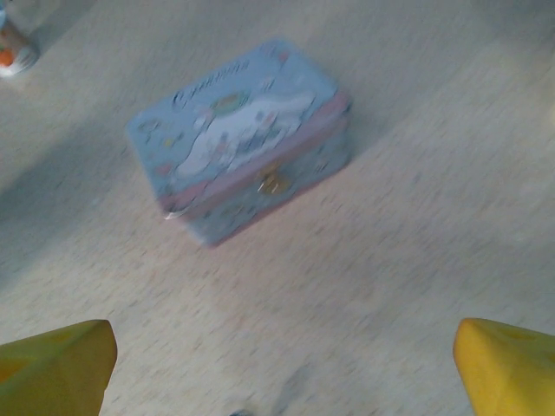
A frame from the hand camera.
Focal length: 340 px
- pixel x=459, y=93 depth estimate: 34.6 centimeters
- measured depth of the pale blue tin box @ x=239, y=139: 27.5 centimeters
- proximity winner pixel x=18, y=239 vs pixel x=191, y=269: pixel x=191, y=269
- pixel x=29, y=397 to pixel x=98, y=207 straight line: 34.2 centimeters
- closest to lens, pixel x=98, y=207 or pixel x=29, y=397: pixel x=29, y=397
